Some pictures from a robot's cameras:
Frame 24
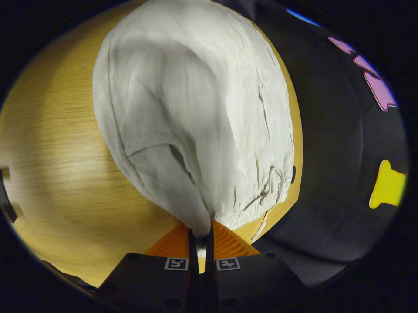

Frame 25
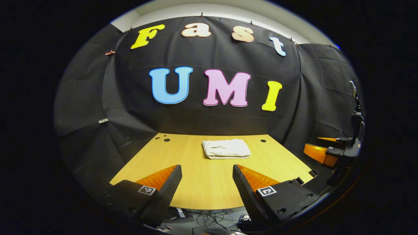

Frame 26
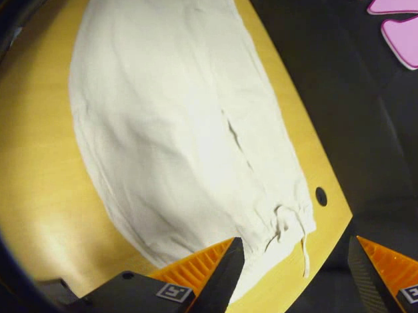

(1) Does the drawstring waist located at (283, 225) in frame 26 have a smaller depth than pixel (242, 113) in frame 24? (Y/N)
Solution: N
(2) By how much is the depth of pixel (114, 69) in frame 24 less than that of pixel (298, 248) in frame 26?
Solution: 0.28 metres
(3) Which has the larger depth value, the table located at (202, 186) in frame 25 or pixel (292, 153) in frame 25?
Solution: Pixel (292, 153) in frame 25
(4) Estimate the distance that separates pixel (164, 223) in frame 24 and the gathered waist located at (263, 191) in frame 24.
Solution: About 0.17 metres
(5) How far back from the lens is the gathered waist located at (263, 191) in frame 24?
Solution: About 0.21 metres
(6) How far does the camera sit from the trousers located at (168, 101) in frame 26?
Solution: About 0.31 metres
